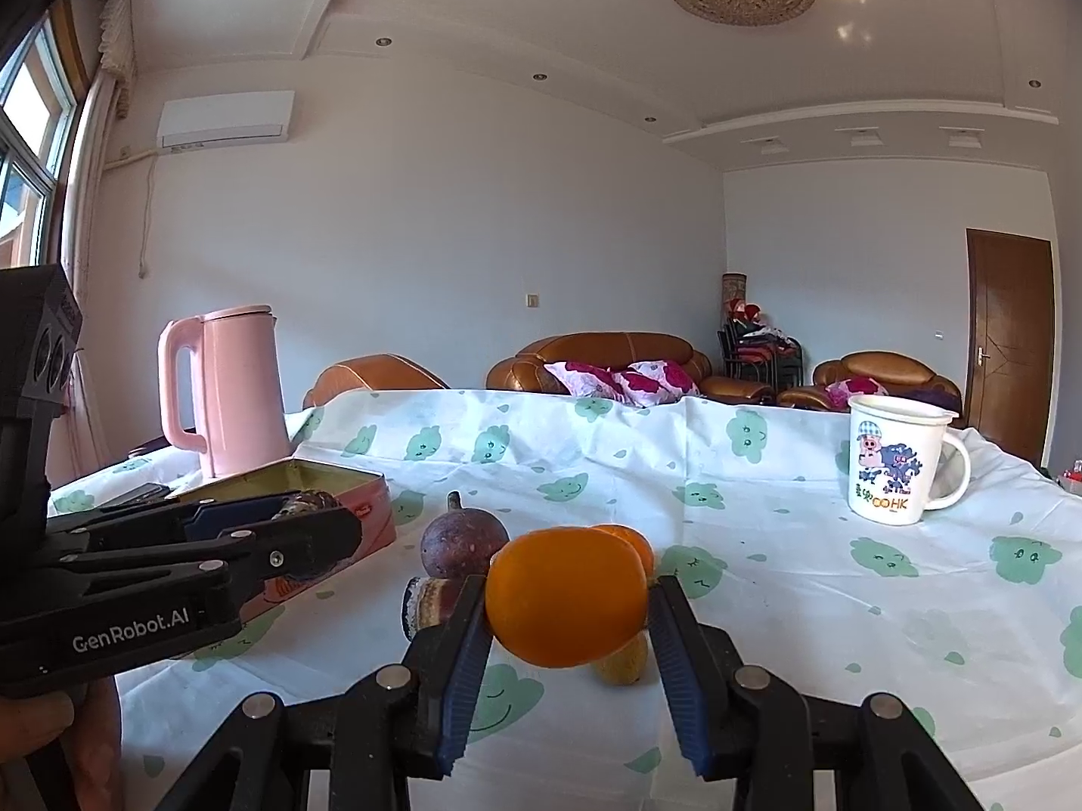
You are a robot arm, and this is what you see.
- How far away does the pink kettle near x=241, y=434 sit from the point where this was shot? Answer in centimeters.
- The camera is 48.5 cm from the pink kettle near x=241, y=434.
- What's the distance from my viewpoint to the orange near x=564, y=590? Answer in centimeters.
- Maybe 9.9 cm.
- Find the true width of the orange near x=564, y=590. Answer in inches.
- roughly 1.5 in
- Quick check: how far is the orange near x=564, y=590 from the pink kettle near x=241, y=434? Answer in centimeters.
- It comes to 57.1 cm.
